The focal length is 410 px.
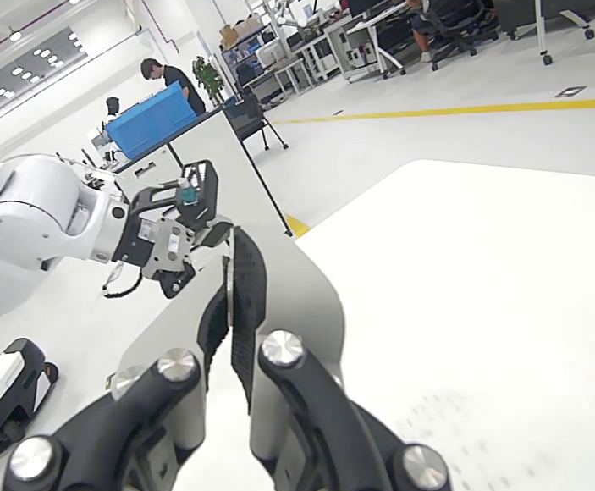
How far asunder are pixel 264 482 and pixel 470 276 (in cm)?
30.3

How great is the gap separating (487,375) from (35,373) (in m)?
2.301

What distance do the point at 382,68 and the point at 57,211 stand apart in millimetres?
4977

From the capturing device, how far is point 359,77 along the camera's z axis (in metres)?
5.363

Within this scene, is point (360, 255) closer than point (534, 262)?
No

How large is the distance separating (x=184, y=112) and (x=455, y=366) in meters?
1.747

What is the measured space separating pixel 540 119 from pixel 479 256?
2244 mm

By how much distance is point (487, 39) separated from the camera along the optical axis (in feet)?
14.171

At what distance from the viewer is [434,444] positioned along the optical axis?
33.6 centimetres

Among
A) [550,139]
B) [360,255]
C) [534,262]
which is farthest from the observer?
[550,139]

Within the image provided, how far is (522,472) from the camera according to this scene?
294mm

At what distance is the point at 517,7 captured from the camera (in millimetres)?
3633

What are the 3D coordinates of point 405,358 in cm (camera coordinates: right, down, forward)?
(10.7, 11.1, 42.3)

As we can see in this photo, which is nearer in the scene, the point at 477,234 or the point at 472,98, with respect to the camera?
the point at 477,234

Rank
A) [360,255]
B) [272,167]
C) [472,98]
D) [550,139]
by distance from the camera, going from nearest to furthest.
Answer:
[360,255] < [550,139] < [472,98] < [272,167]

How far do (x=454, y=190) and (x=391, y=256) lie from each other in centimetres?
15.3

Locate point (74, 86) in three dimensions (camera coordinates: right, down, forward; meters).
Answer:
(-3.264, -2.426, 5.596)

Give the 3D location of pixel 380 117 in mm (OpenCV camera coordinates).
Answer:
(737, -1125, 3808)

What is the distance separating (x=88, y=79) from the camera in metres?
5.659

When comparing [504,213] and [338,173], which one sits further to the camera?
[338,173]

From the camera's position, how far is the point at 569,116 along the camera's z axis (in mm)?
2253

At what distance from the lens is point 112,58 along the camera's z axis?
5760 mm

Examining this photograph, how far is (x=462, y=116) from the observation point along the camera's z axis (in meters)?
2.931
